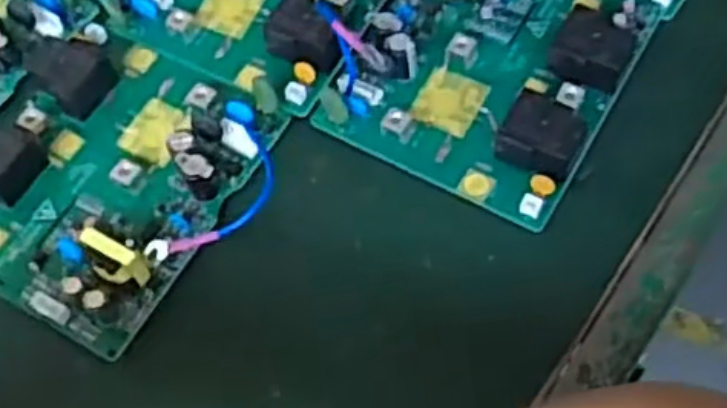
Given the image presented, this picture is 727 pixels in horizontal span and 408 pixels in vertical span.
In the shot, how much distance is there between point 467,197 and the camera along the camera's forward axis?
0.391 metres

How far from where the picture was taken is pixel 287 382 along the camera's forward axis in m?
0.371

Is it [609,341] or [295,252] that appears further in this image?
[295,252]

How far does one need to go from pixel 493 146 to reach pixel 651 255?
0.081 meters

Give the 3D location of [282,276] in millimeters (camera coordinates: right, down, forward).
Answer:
(-33, 30, 389)

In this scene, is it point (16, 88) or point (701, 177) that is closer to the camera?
point (701, 177)

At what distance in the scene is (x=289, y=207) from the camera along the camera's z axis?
40.2 centimetres

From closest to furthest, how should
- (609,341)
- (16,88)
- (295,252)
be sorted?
1. (609,341)
2. (295,252)
3. (16,88)

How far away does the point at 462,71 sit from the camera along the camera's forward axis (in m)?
0.419

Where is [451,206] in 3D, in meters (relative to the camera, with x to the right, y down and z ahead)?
(0.037, 0.001, 0.391)

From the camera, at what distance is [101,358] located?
374 millimetres

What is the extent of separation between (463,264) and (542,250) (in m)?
0.033

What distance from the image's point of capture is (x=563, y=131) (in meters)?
0.374

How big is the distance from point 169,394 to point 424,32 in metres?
0.197

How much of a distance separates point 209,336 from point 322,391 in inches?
2.03

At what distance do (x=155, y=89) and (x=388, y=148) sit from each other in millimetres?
114

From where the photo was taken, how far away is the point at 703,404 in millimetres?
268

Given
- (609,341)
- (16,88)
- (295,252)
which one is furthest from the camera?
(16,88)

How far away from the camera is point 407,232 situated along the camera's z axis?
391 mm

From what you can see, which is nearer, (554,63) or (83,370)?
(83,370)

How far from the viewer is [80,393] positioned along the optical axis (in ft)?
1.209

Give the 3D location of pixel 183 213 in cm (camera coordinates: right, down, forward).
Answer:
(-7.6, 0.4, 39.8)

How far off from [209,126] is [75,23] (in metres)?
0.103
